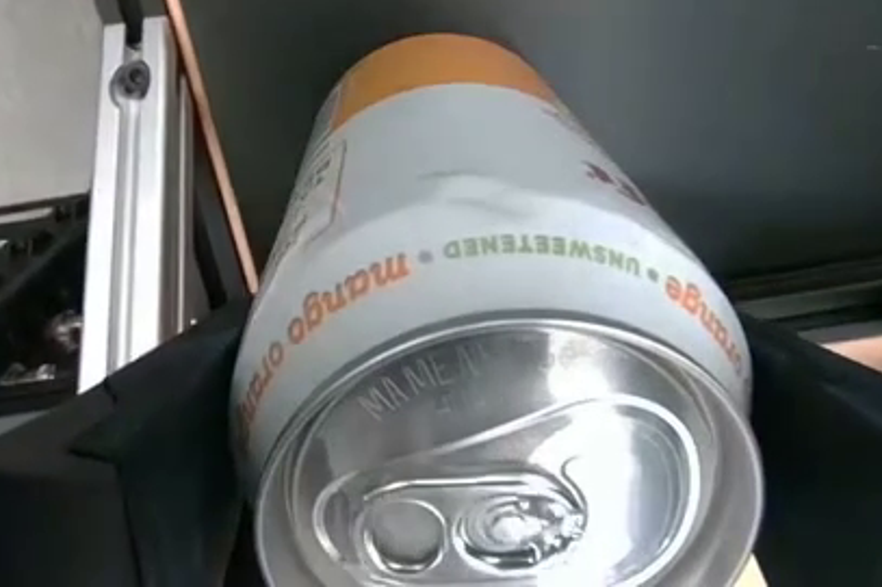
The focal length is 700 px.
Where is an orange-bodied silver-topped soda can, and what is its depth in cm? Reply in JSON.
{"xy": [495, 349], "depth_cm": 6.9}
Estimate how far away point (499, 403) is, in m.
0.07
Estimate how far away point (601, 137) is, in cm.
20.7
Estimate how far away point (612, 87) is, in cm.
20.1
